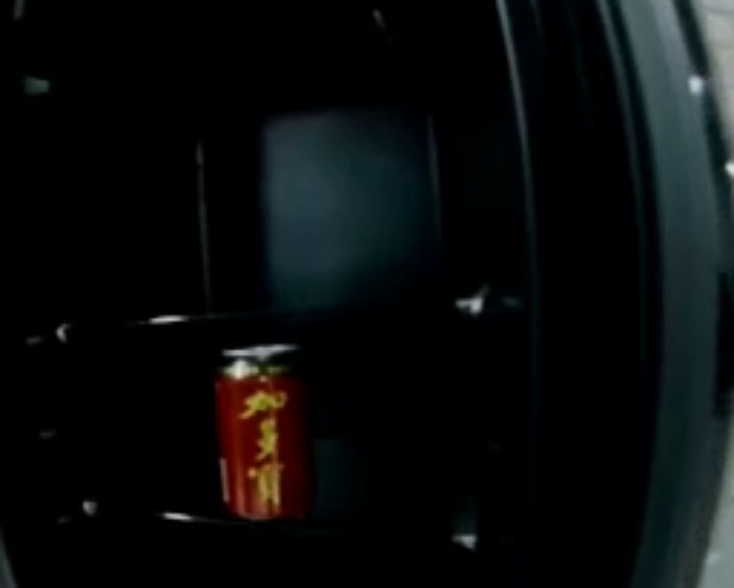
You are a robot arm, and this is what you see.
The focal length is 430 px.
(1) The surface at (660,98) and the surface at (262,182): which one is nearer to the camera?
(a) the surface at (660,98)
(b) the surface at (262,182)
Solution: (a) the surface at (660,98)
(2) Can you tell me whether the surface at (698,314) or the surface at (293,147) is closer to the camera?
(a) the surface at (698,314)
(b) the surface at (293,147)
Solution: (a) the surface at (698,314)
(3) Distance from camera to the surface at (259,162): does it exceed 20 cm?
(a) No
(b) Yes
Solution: (b) Yes
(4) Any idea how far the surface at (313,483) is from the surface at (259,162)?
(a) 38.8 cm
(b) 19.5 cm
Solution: (a) 38.8 cm
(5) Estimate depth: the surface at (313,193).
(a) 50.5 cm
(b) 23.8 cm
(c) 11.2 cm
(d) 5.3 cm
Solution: (a) 50.5 cm
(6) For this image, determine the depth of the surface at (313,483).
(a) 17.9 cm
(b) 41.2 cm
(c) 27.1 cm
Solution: (c) 27.1 cm
